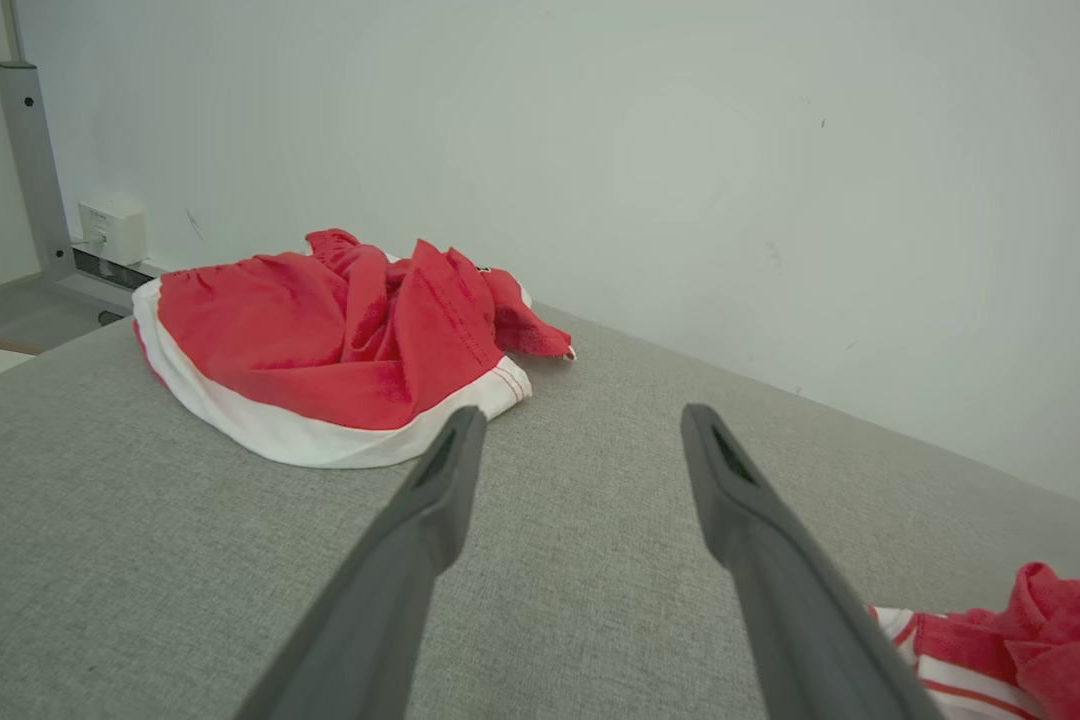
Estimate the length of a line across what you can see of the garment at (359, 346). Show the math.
Physical size ≈ 19.8 cm
Edge pixels: (177, 397), (529, 299)
Size in the image = √((529 − 177)² + (397 − 299)²) = 365 px
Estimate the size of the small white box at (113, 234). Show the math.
Physical size ≈ 10.3 cm
Edge pixels: (109, 199), (117, 263)
Size in the image = √((117 − 109)² + (263 − 199)²) = 64 px
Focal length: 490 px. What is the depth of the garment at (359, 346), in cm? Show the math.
Distance from the camera = focal length × physical size / size in the image = 490 × 19.8 / 365 = 26.6 cm
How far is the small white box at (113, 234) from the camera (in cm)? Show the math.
Distance from the camera = focal length × physical size / size in the image = 490 × 10.3 / 64 = 78.9 cm
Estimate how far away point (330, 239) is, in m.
0.402
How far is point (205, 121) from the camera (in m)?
0.702
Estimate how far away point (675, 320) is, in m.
0.721
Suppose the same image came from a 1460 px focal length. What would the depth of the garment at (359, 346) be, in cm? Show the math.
Distance from the camera = focal length × physical size / size in the image = 1460 × 19.8 / 365 = 79.2 cm
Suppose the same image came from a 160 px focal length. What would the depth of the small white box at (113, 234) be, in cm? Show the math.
Distance from the camera = focal length × physical size / size in the image = 160 × 10.3 / 64 = 25.8 cm
